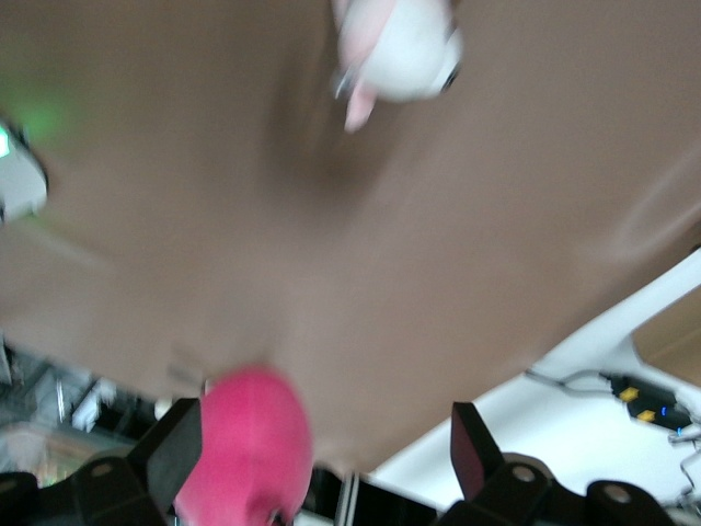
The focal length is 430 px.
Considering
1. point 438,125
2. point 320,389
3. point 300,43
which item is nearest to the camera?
point 300,43

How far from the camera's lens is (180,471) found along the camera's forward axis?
137 millimetres

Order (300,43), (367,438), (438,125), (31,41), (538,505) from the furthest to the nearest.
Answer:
(367,438) > (31,41) > (438,125) > (300,43) > (538,505)

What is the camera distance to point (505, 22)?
0.445 m

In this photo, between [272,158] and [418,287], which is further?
[418,287]

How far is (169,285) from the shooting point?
0.870m

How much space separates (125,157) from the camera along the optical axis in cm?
67.1

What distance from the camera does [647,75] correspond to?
0.453 metres

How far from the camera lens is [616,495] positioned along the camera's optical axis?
95 mm

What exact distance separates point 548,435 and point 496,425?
0.397 ft

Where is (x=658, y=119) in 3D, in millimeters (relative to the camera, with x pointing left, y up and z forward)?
(-350, 169, 482)

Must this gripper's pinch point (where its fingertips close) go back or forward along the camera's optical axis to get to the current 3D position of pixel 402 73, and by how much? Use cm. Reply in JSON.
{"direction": "forward", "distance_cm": 21.7}

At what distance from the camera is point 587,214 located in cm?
58.3

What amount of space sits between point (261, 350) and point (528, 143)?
695 mm

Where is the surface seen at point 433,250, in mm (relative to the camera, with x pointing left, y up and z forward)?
(-126, 27, 673)

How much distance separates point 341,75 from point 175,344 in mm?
832

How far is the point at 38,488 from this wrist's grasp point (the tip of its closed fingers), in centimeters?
9.1

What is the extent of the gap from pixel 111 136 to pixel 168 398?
2.745ft

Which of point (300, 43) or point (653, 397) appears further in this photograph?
point (653, 397)

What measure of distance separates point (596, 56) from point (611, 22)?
0.033 m

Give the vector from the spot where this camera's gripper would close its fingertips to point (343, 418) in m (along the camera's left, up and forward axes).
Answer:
(0.016, -0.327, 0.932)

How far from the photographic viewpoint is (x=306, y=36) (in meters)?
0.496

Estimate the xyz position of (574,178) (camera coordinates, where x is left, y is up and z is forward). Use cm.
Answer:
(-28.9, 11.7, 55.2)

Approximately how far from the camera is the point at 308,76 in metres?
0.527

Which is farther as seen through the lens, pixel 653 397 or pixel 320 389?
pixel 320 389

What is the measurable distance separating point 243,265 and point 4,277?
0.634 m

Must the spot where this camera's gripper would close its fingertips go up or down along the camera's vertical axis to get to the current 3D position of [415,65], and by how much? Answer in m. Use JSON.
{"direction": "up", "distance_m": 0.242}
